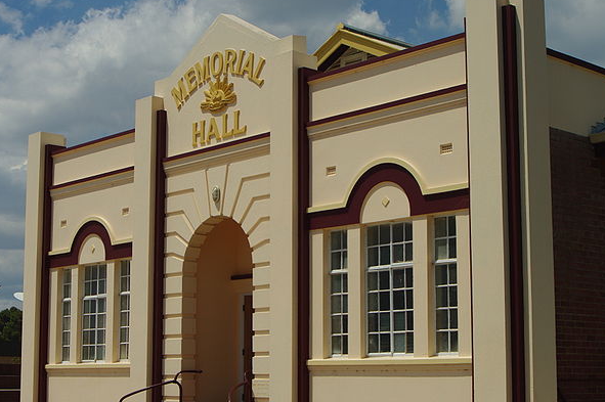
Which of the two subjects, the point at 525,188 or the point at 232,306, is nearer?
the point at 525,188

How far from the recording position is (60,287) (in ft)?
70.5

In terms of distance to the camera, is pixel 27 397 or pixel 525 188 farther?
pixel 27 397

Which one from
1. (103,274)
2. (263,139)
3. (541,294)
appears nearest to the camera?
(541,294)

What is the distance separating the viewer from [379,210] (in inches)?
594

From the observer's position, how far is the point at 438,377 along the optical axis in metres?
14.0

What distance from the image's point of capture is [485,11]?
13.8 metres

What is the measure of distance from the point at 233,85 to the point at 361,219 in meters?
4.11

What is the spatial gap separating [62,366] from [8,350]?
87.0 feet

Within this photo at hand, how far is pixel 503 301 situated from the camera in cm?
1311

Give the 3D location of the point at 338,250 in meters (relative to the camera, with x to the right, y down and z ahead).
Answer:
(0.55, 0.75, 15.73)

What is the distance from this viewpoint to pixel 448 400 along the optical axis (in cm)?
1382

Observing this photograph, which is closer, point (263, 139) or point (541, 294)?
point (541, 294)

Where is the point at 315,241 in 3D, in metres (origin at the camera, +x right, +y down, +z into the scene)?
(0.21, 0.63, 15.89)

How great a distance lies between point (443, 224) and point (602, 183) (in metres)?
2.53

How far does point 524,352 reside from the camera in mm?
13048

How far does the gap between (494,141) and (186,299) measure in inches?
285

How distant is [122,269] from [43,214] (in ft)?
9.89

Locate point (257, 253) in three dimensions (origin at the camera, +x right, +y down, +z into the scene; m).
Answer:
(-0.74, 0.86, 16.90)

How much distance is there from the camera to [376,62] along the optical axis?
51.0ft

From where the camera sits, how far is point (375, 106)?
50.3 ft

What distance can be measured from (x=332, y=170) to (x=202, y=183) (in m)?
3.24

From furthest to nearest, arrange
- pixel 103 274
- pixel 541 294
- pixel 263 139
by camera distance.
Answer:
1. pixel 103 274
2. pixel 263 139
3. pixel 541 294
